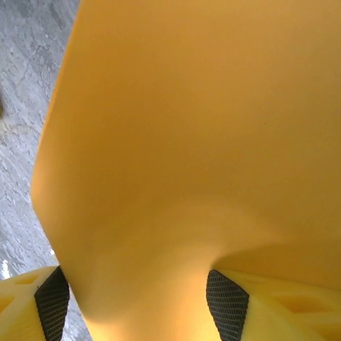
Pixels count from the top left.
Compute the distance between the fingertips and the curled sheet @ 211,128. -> 0.054 meters
